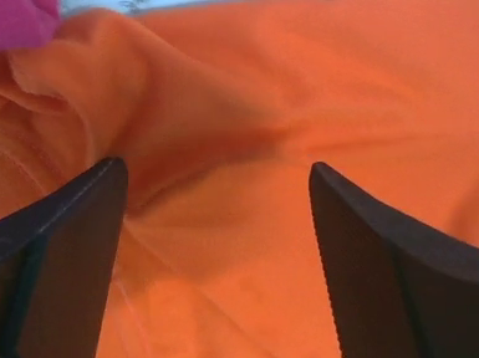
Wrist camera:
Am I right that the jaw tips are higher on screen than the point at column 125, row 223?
yes
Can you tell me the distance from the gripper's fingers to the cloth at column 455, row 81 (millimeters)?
101
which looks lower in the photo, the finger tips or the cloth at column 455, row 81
the finger tips
